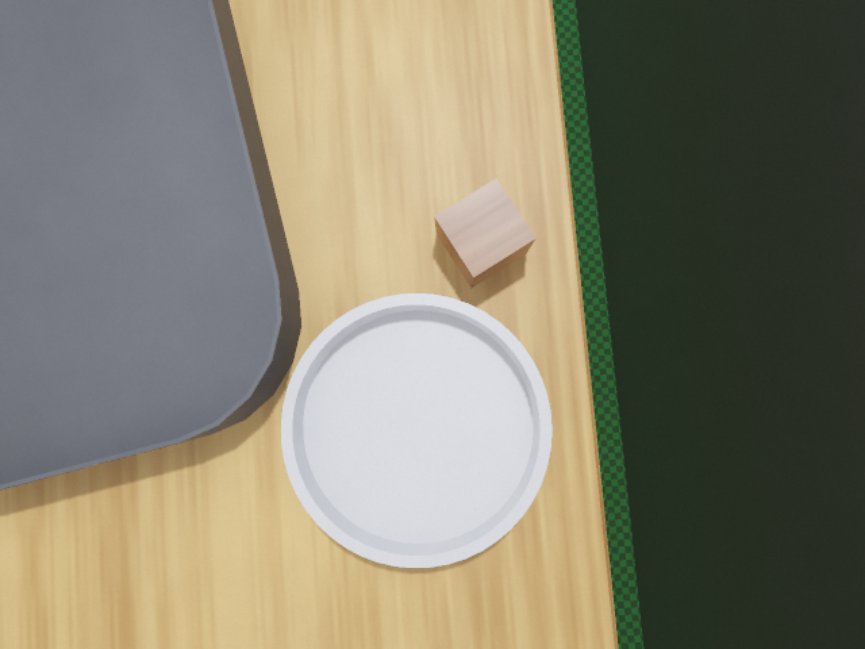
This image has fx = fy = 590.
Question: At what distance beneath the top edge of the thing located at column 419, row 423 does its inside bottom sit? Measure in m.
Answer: 0.014 meters.

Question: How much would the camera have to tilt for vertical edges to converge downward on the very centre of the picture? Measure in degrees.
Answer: 5°.

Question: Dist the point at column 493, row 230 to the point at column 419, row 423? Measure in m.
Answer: 0.087 meters.

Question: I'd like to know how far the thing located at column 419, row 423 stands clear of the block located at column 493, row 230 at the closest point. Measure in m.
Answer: 0.009 meters.

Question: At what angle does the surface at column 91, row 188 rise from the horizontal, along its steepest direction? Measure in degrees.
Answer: 0°.

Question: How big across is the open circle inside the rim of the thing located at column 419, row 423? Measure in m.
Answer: 0.100 meters.

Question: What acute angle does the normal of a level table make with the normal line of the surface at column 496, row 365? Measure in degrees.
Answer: 0°.

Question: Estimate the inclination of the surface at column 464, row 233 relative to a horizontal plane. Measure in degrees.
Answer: 0°.

